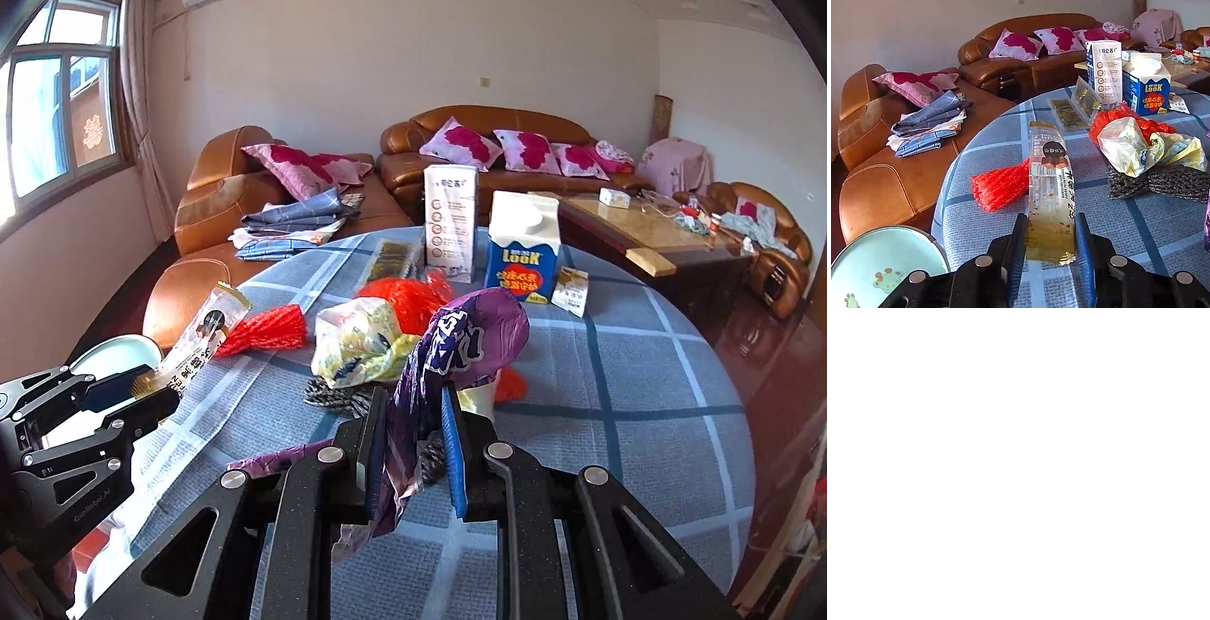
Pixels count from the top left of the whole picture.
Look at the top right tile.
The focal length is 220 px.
- Estimate depth: the pale round bin lid at pixel [878, 284].
- Around 25.2 cm
- How far into the scene is the round table at pixel [1157, 234], counting from the camera?
- Around 16.3 cm
- how far away is the yellow-white plastic bag at pixel [1143, 145] from the camera in this shot
- Around 20.1 cm
- Find which of the point at [1171, 261] and the point at [1061, 91] lies farther from the camera.
- The point at [1061, 91]
- Which is closest to the camera between the point at [1174, 101] and the point at [968, 66]?
- The point at [1174, 101]
